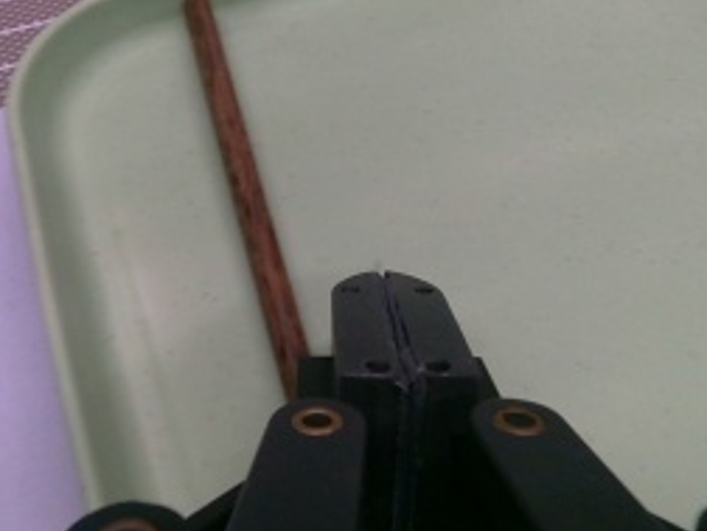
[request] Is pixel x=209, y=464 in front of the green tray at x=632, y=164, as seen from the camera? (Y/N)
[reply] Y.
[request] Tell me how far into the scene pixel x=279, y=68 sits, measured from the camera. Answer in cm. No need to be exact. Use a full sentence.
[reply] Pixel x=279, y=68 sits 15cm from the camera.
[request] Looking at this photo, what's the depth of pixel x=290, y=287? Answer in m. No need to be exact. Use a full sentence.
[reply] The depth of pixel x=290, y=287 is 0.12m.
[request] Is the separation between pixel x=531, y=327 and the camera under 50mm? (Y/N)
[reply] N.
